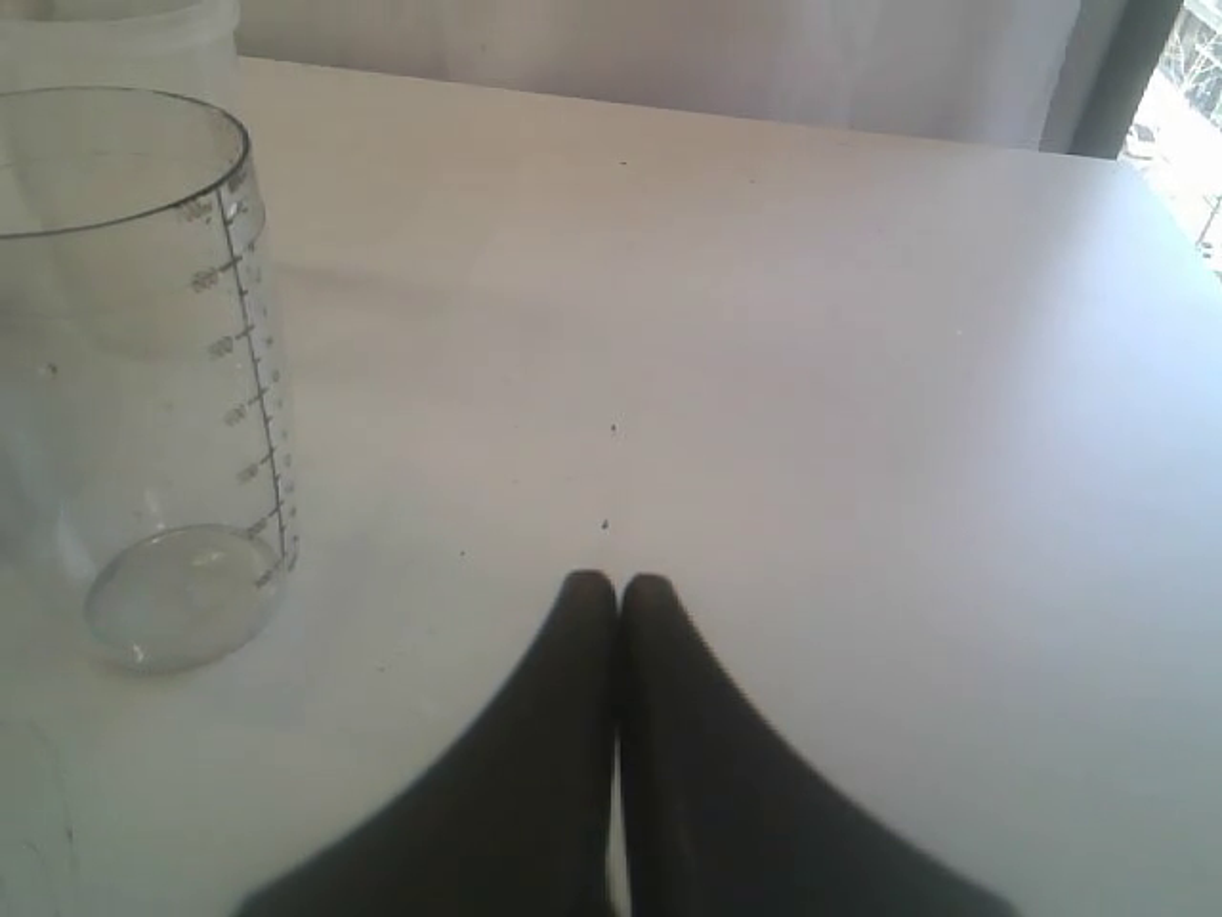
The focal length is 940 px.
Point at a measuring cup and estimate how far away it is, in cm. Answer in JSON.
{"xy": [149, 507], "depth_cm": 22.3}
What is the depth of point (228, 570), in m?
0.251
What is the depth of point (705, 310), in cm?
43.6
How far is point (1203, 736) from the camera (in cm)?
26.1
